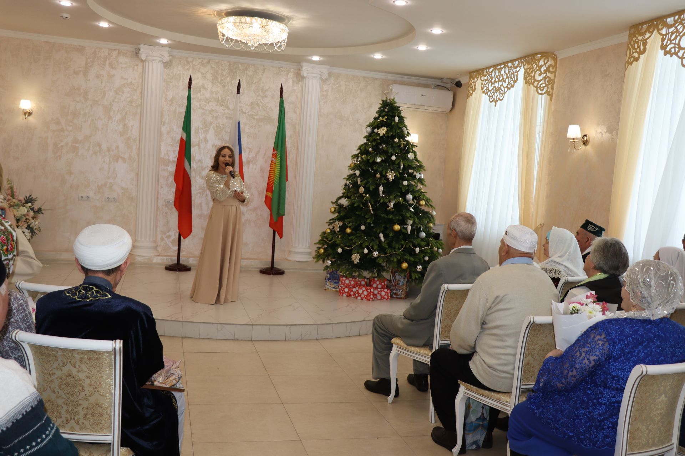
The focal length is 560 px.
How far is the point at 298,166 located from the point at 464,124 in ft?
8.57

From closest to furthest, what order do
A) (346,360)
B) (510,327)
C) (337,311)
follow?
(510,327) < (346,360) < (337,311)

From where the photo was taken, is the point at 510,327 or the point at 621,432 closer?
the point at 621,432

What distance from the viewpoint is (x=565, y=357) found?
229 centimetres

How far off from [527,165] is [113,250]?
225 inches

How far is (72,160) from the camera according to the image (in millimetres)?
7875

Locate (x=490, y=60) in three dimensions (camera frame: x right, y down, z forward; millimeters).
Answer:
(1957, -2222, 7367)

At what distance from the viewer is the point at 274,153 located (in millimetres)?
7680

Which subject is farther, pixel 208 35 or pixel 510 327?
pixel 208 35

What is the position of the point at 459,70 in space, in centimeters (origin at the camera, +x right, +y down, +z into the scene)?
(171, -232, 814)

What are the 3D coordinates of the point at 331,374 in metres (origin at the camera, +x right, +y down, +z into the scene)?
(-0.09, 1.21, 4.55)

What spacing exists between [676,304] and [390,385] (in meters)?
2.39

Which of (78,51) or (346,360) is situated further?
(78,51)

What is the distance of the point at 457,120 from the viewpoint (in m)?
8.86

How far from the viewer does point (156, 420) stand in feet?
7.38

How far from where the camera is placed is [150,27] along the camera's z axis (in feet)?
23.3

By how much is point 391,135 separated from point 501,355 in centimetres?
413

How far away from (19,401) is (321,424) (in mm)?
2653

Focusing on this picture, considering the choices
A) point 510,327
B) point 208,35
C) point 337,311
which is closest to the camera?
point 510,327

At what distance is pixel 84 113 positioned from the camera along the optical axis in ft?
25.7

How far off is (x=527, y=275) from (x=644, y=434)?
1.04 m

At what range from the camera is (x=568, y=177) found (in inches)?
250

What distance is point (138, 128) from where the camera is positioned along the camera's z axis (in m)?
8.02
